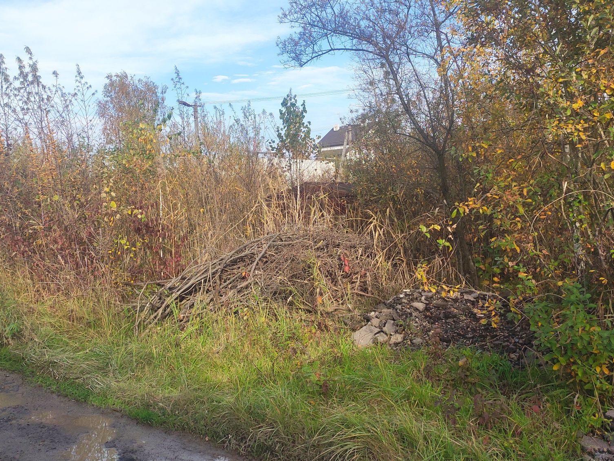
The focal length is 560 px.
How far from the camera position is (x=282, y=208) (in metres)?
8.14

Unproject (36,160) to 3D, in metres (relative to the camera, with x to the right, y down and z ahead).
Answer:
(-3.95, -1.02, 8.19)

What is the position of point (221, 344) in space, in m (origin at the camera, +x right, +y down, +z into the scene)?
(-0.88, 1.16, 5.72)

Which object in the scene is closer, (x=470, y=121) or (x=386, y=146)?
(x=470, y=121)

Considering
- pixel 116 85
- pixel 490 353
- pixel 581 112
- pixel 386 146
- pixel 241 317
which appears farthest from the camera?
pixel 116 85

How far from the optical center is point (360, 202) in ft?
27.3

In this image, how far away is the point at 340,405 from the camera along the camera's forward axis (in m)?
4.37

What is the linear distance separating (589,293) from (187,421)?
3196 millimetres

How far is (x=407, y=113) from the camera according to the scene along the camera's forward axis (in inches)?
293

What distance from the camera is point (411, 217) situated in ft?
25.9

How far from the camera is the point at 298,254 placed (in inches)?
261

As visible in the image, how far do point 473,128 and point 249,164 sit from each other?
386cm

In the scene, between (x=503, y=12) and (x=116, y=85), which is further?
(x=116, y=85)

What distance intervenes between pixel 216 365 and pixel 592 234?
11.5 ft

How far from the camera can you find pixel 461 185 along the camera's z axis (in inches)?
283

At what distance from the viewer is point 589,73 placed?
4.10 meters

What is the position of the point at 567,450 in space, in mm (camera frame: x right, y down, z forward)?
(1700, 1434, 3648)

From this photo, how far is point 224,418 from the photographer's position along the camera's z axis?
4.46 meters

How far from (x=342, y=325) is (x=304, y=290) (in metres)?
0.70

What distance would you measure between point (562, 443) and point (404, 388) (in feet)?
3.90

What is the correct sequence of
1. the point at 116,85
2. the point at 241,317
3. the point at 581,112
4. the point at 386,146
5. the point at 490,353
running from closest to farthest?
the point at 581,112 → the point at 490,353 → the point at 241,317 → the point at 386,146 → the point at 116,85

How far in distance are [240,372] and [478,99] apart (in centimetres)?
369

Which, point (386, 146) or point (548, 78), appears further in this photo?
point (386, 146)
